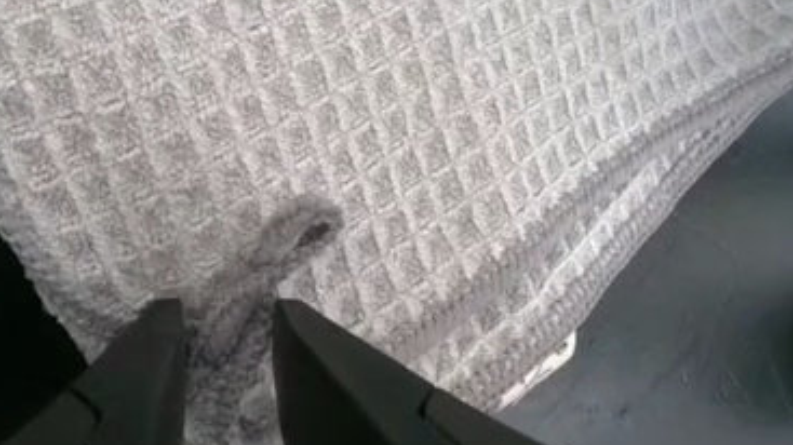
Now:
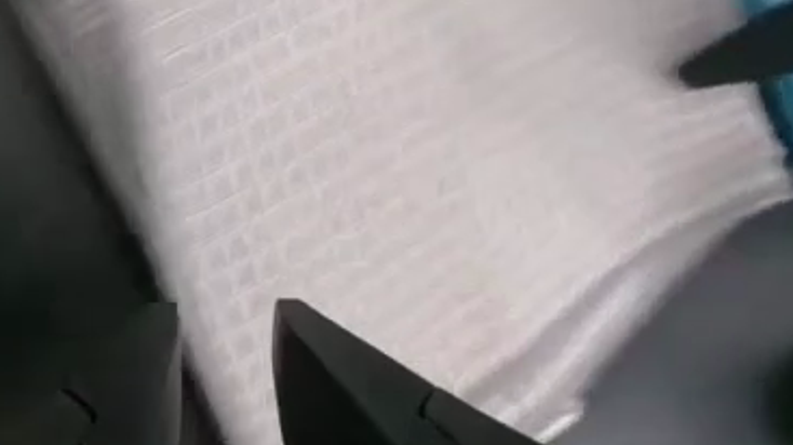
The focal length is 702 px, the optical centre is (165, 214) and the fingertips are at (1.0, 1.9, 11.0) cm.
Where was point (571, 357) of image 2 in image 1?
[570, 257]
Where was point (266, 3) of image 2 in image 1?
out of view
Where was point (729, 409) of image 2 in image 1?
[751, 345]
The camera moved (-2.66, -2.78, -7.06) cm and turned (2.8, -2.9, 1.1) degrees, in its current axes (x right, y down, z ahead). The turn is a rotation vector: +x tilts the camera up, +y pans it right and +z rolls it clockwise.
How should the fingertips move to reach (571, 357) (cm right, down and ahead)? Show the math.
Same point in image 1: (570, 257)
Lens distortion: small
Without the rotation = (570, 257) rotated by (-2.8, 2.9, -1.1) degrees = (622, 285)
Parallax in y = 285 − 357 = -72 px
Pixels from centre = 285 − 214 = 71 px
Depth = (focal length × move down − pixels from centre × move ahead) / parallax = (702 × (-2.78) − 71 × (-7.06)) / (-72) = (-1951.56 − (-501.26)) / (-72) = -1450.3 / (-72) = 20.1 cm
Right of the camera = (x − centre x) × depth / focal length = (571 − 165) × 20.1 / 702 = 11.6 cm
Down from the camera = (y − centre y) × depth / focal length = (357 − 214) × 20.1 / 702 = 4.1 cm
Offset = (right, down, depth) − fingertips = (11.6, 4.1, 20.1) − (1.0, 1.9, 11.0) = (10.6, 2.2, 9.1) cm
If I closed now, would that point be between the fingertips? no
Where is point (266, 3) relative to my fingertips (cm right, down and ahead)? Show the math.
Same point in image 1: out of view, so can't triangulate
Estimated depth ≈ 16.6 cm
Right of the camera = (x − centre x) × depth / focal length = (266 − 165) × 16.6 / 702 = 2.4 cm
Down from the camera = (y − centre y) × depth / focal length = (3 − 214) × 16.6 / 702 = -5.0 cm
Offset = (right, down, depth) − fingertips = (2.4, -5.0, 16.6) − (1.0, 1.9, 11.0) = (1.4, -6.9, 5.6) cm
If I closed now, would that point be between the fingertips? no
